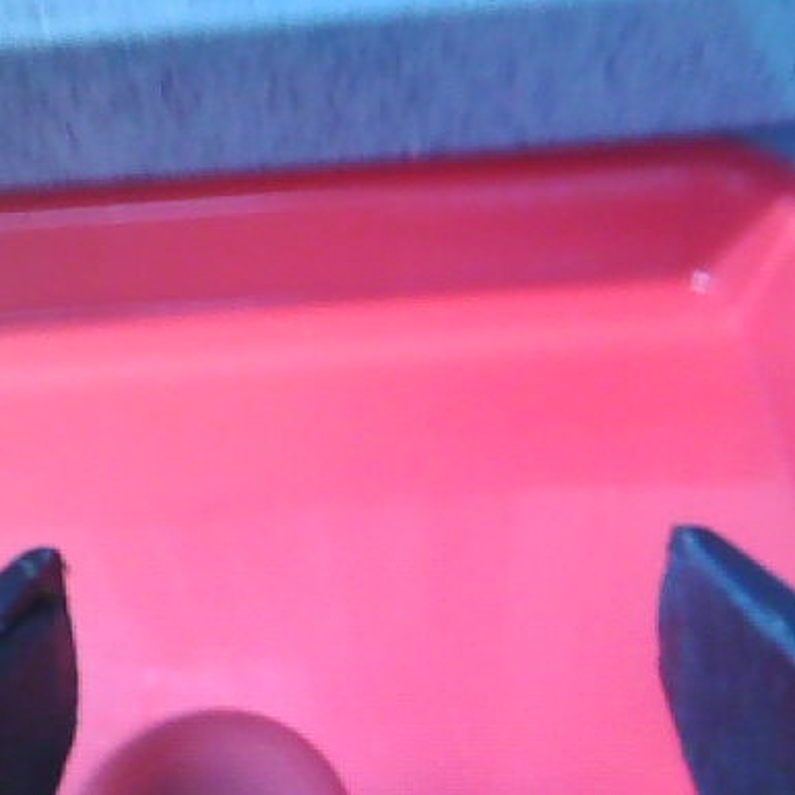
Operator: To get rid of the round red button cap near <221, 783> with a single half-width crop, which side should I cut away, left or right?
A: right B: left
Robot: B
Operator: Where should a robot be, left or right of the round red button cap near <221, 783>, to push it away from the side edge of the picture it's nearest?
A: left B: right
Robot: A
